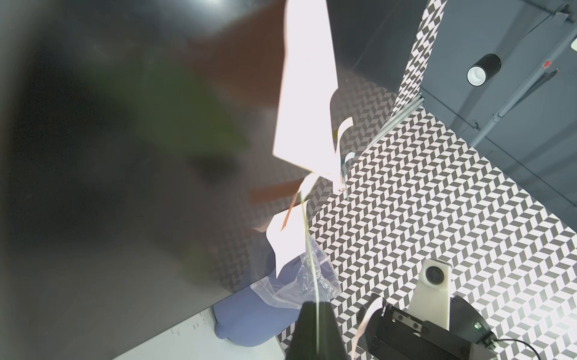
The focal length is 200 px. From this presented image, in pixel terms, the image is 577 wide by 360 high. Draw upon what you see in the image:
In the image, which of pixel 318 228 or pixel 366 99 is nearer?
pixel 366 99

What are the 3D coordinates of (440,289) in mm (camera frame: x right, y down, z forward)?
(181, 121, 266)

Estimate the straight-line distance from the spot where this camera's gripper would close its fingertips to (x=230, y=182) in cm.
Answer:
7.3

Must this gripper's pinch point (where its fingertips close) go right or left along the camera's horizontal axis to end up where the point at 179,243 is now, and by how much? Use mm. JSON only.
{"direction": "left", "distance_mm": 71}

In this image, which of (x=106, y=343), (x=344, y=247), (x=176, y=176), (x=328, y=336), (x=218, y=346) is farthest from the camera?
(x=344, y=247)

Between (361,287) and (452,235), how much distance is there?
0.341 metres

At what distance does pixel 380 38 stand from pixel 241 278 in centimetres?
27.3

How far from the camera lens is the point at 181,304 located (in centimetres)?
16.7

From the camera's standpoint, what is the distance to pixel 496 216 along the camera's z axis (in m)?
0.646

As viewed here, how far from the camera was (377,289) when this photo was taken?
70.0cm

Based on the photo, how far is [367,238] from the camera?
0.736 meters

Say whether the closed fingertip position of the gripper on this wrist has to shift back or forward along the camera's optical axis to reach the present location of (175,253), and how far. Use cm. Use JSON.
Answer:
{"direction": "forward", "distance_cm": 2.3}

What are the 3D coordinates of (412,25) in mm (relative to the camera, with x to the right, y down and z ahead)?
(98, -139, 181)

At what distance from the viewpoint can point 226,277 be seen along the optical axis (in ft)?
0.699

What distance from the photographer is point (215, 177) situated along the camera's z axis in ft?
0.347

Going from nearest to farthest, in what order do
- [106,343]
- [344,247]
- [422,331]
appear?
[106,343] → [422,331] → [344,247]

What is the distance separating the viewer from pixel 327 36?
102 mm

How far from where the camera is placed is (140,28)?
0.164ft

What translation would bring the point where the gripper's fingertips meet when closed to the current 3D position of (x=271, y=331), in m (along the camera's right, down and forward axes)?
(-0.076, 0.268, 0.394)

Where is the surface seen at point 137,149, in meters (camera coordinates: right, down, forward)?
(-0.055, -0.013, 0.067)

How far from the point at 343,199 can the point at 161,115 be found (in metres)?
0.749

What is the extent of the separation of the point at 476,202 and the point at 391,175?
0.898 feet

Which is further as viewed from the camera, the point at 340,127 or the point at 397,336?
the point at 397,336

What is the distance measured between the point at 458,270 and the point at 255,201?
751 mm

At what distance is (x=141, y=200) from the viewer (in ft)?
0.262

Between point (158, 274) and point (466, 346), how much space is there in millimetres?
314

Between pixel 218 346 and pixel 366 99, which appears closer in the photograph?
pixel 366 99
